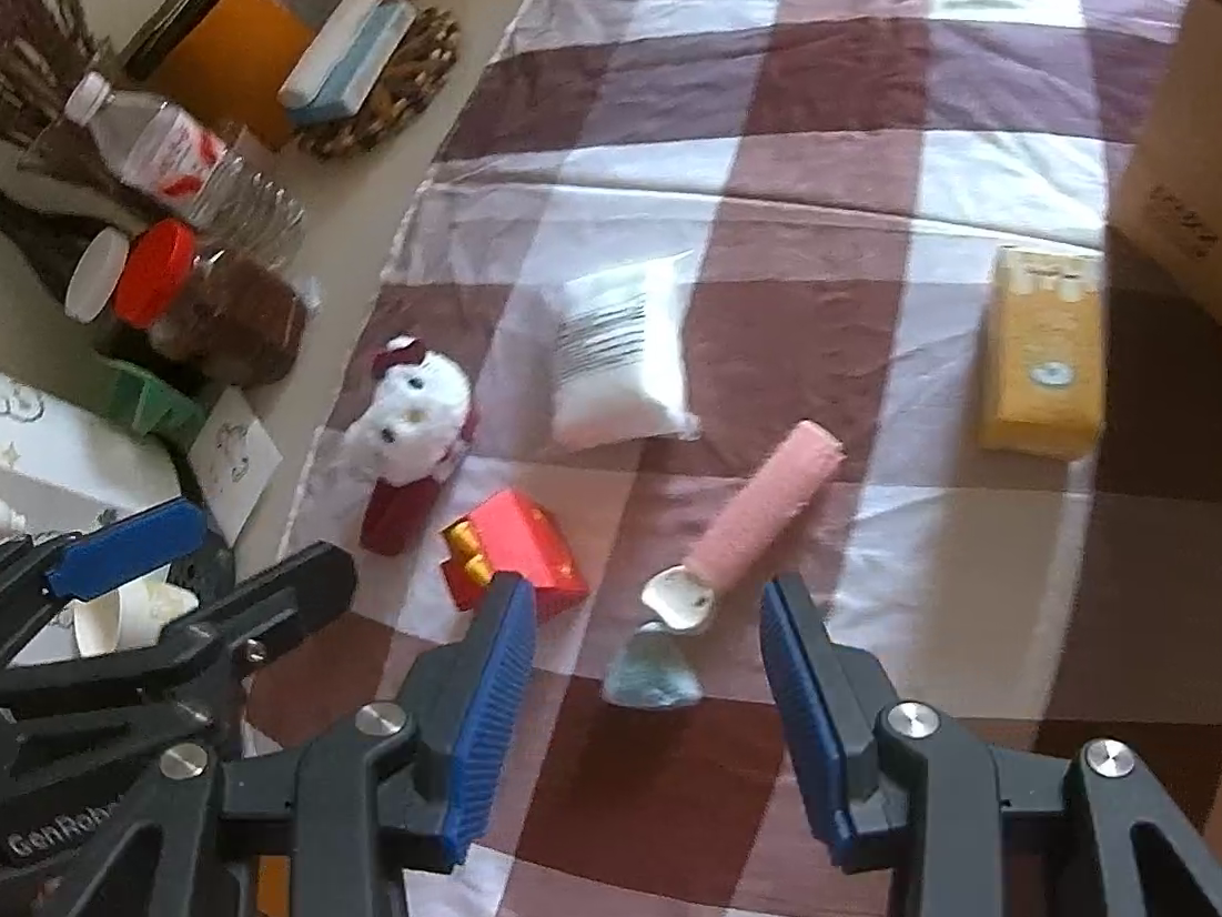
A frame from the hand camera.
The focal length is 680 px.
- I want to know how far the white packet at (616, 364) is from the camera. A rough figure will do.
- Approximately 31 centimetres.
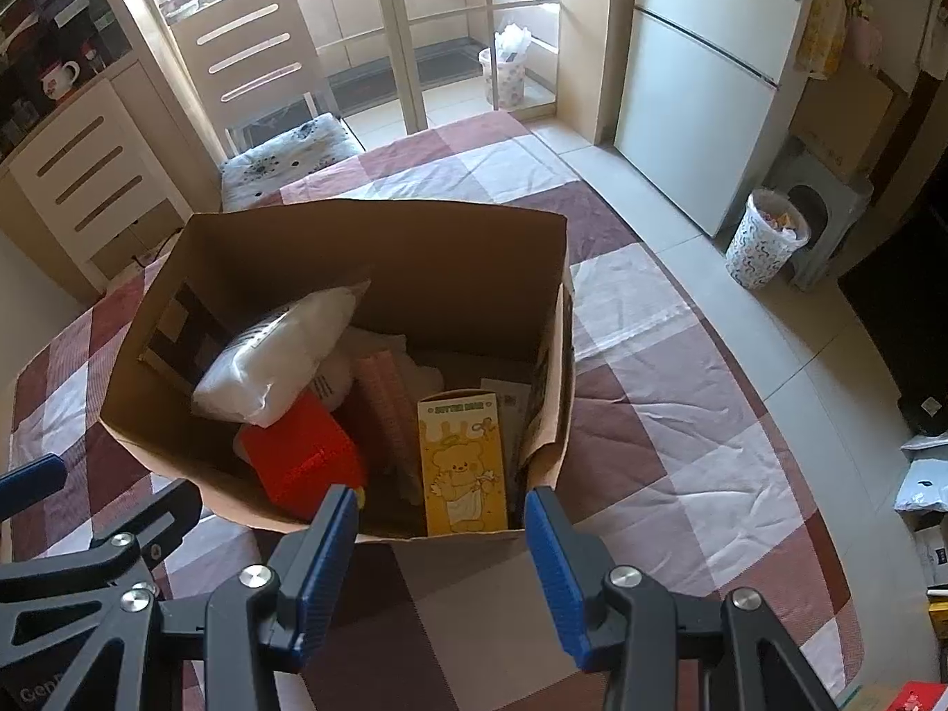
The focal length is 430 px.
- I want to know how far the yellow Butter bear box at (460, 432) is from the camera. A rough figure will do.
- Approximately 23 centimetres.
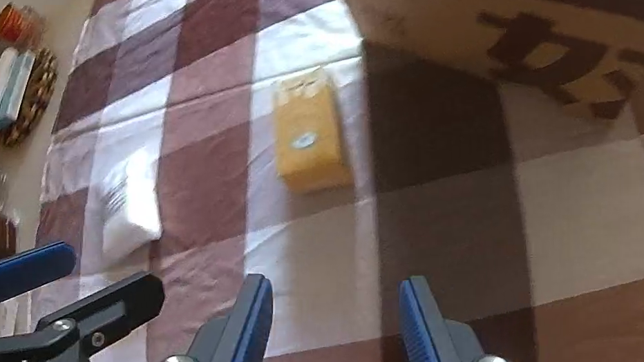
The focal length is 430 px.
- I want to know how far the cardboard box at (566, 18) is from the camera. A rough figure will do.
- Approximately 19 centimetres.
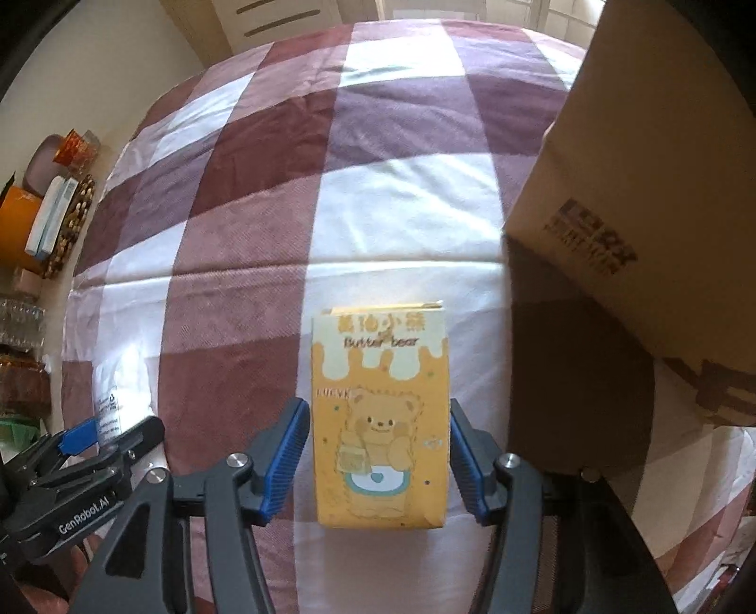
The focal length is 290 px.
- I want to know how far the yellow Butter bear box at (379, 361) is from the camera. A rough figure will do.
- Approximately 9 centimetres.
